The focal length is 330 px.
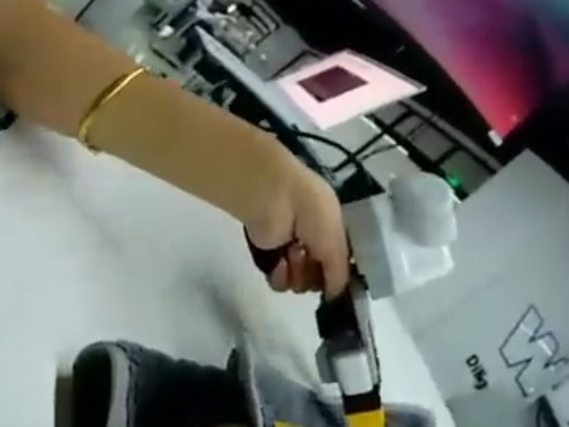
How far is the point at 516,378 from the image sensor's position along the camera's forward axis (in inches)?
73.12

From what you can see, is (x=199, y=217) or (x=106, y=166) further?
(x=199, y=217)

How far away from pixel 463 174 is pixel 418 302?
185.5 centimetres

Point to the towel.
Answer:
(105, 415)

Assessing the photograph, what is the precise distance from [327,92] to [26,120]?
57.8 centimetres

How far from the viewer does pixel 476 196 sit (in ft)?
8.511

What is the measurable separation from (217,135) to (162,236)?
0.340 ft

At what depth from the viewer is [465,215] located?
101.78 inches

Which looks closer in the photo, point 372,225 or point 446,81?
point 372,225

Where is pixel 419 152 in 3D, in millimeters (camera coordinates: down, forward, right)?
(-826, 4021, 1730)

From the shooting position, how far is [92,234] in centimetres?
17.9

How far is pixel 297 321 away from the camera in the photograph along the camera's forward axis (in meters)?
0.341

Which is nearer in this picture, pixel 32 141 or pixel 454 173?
pixel 32 141

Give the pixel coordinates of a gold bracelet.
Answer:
[119,89]

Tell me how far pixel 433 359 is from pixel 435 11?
98.91 inches

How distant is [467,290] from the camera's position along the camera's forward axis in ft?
7.731

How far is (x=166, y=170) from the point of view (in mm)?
184

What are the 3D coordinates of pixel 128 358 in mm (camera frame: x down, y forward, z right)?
(53, 108, -59)

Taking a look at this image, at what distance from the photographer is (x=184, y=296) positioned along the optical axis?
21.5 cm
